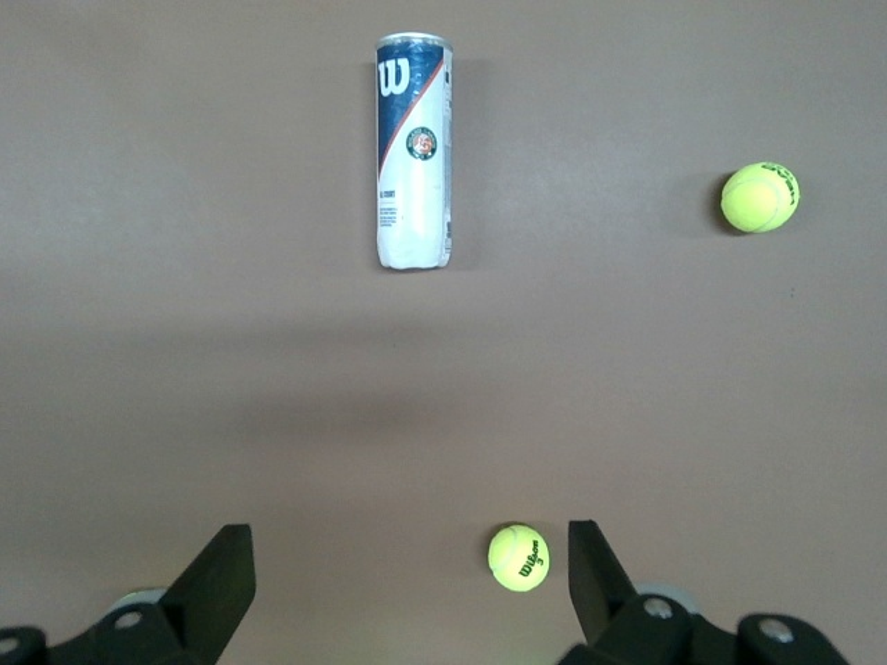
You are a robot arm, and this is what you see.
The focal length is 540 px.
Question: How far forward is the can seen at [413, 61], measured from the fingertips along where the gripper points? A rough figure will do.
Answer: ~35 cm

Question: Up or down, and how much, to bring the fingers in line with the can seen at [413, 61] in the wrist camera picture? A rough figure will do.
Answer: Up: 27 cm

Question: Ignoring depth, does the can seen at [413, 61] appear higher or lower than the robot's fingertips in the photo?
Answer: Higher

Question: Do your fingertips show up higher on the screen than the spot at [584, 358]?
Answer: No

